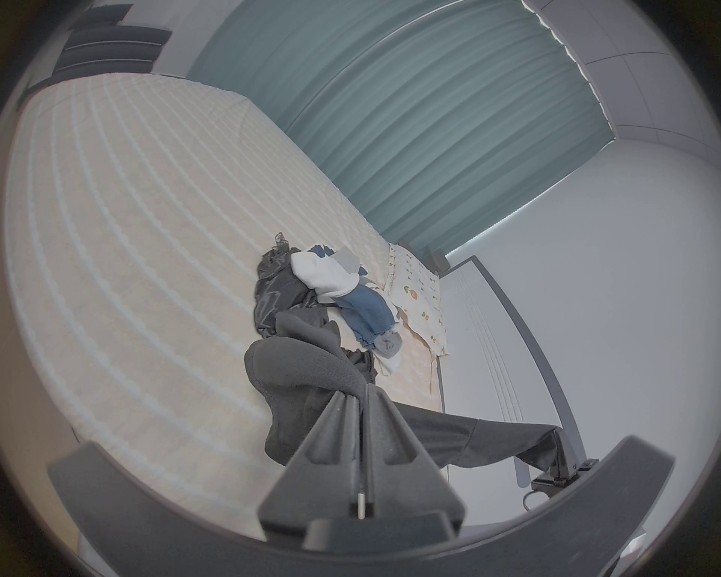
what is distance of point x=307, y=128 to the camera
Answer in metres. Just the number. 1.248
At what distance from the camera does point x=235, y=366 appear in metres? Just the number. 0.274
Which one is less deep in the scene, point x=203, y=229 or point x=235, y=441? point x=235, y=441
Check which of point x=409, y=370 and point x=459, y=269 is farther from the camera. point x=459, y=269
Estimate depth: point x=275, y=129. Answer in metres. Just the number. 0.959
